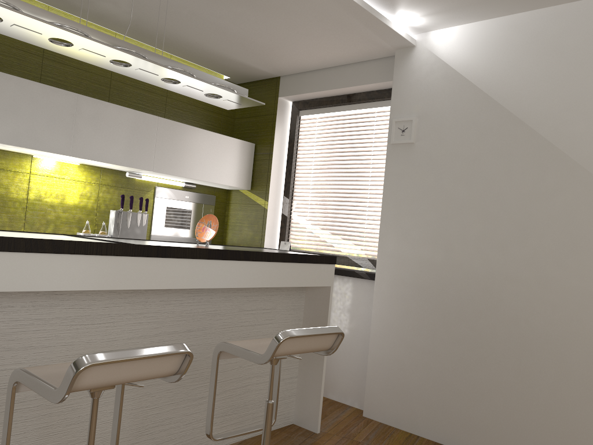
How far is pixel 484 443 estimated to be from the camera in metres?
3.12

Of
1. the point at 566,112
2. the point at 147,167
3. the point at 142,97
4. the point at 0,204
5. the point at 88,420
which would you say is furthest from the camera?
the point at 142,97

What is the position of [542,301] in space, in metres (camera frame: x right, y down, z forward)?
(1.42, 0.46, 2.98)

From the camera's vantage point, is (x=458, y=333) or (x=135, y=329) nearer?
(x=135, y=329)

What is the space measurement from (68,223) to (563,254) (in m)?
3.35

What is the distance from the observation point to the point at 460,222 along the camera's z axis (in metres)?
3.33

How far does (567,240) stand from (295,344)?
1.78 meters

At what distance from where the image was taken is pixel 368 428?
3448mm

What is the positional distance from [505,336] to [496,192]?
2.88 feet

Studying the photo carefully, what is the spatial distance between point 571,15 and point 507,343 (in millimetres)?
1968

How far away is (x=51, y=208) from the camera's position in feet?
12.2

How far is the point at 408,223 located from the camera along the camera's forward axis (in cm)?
358

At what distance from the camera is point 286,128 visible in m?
4.77

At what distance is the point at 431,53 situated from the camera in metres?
3.57

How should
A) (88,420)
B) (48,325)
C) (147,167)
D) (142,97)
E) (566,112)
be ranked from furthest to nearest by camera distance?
1. (142,97)
2. (147,167)
3. (566,112)
4. (88,420)
5. (48,325)

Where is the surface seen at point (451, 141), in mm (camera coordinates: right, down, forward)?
(1033, -542, 3424)

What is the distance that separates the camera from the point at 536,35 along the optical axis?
3.12 m

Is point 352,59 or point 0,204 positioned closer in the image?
point 0,204

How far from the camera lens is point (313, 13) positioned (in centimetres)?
328

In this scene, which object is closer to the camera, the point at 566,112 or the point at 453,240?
the point at 566,112

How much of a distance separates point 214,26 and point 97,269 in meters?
2.23

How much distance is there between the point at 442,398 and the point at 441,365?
208 mm

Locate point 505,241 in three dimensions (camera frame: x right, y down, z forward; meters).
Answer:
(1.28, 0.12, 3.14)
